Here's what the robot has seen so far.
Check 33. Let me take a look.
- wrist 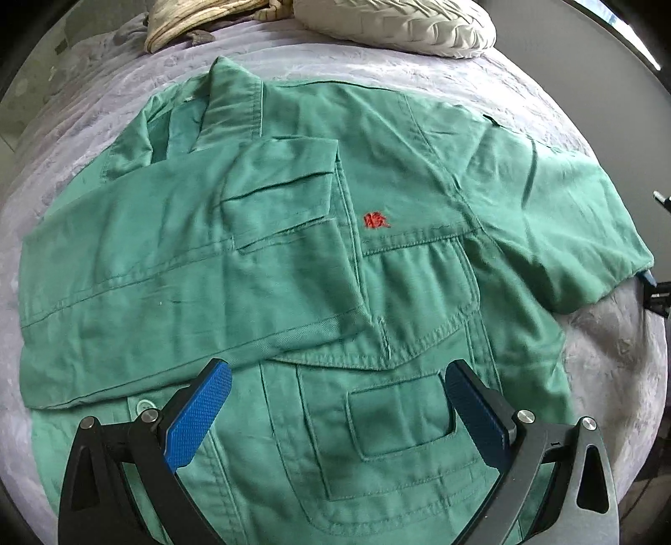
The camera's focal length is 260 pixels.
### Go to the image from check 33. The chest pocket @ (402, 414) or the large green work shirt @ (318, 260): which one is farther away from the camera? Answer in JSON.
{"answer": "large green work shirt"}

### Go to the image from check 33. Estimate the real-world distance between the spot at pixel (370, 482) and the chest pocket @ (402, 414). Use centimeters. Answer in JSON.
{"answer_cm": 4.6}

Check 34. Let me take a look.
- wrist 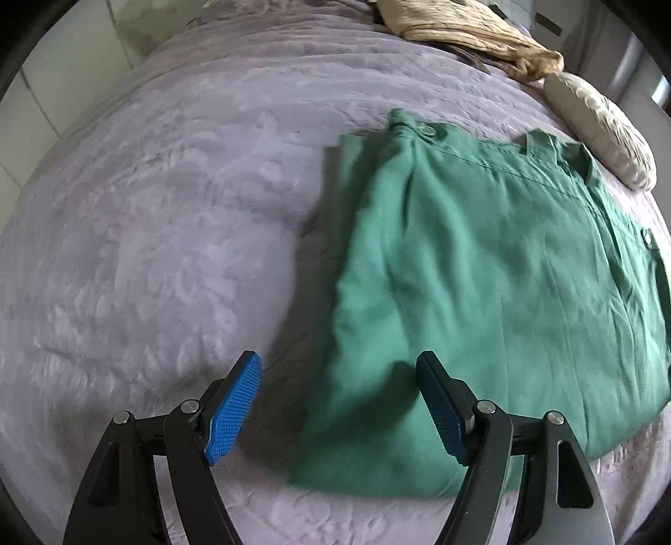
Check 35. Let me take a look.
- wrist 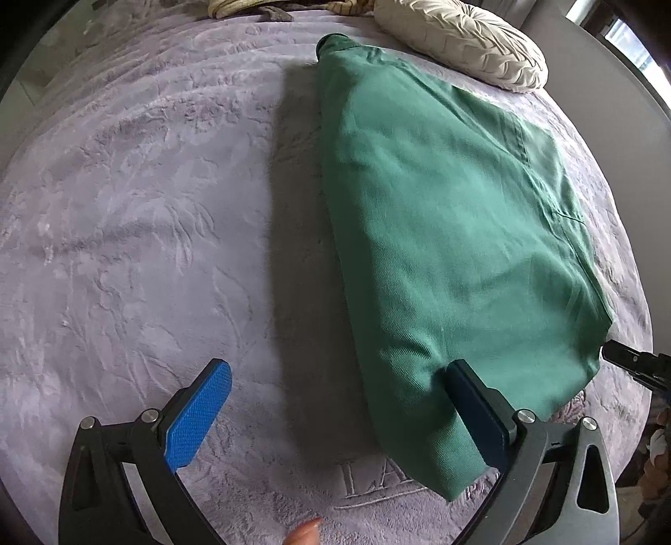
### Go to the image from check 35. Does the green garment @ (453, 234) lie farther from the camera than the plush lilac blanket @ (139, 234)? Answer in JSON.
{"answer": false}

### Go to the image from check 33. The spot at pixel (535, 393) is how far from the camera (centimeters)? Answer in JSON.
{"answer_cm": 12.1}

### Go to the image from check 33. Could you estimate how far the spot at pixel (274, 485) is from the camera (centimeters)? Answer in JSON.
{"answer_cm": 11.1}

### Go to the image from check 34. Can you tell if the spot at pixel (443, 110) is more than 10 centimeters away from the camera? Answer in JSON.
{"answer": true}

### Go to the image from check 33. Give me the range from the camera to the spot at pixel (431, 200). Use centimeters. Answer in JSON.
{"answer_cm": 16.7}

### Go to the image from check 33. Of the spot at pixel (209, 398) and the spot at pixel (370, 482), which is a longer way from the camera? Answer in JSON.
{"answer": "spot at pixel (370, 482)"}

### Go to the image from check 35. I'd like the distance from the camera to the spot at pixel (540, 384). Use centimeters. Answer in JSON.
{"answer_cm": 11.5}

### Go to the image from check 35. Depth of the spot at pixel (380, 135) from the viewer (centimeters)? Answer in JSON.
{"answer_cm": 13.5}

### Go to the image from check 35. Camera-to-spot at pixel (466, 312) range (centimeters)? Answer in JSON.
{"answer_cm": 11.5}

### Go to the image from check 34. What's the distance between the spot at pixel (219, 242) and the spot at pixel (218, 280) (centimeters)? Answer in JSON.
{"answer_cm": 2.8}

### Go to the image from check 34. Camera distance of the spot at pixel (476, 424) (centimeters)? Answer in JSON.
{"answer_cm": 7.0}

